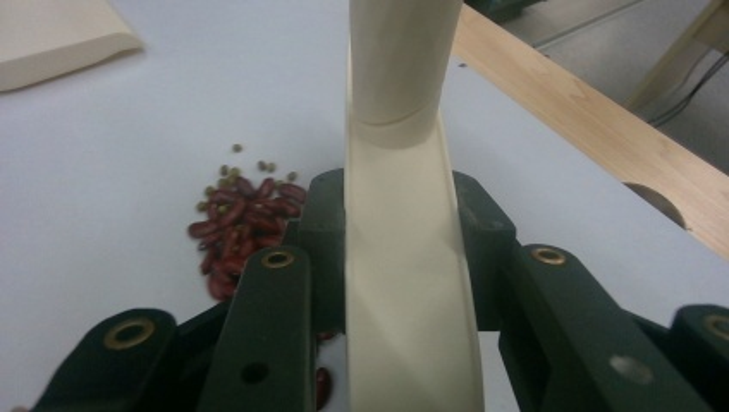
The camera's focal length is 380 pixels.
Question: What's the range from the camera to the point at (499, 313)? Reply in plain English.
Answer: Along the camera's viewing axis, the point at (499, 313) is 80 millimetres out.

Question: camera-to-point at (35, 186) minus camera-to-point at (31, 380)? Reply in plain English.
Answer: The distance from the camera to the point at (35, 186) exceeds that to the point at (31, 380) by 45 millimetres.

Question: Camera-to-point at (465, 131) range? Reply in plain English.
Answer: The camera is separated from the point at (465, 131) by 232 millimetres.

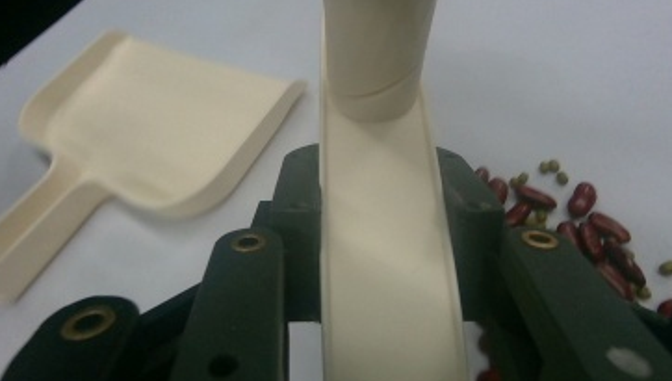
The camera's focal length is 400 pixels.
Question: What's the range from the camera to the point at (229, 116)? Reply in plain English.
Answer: Along the camera's viewing axis, the point at (229, 116) is 232 millimetres out.

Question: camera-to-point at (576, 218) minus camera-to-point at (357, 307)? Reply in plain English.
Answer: The distance from the camera to the point at (576, 218) exceeds that to the point at (357, 307) by 83 millimetres.

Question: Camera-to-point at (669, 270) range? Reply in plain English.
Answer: The camera is separated from the point at (669, 270) by 137 millimetres.

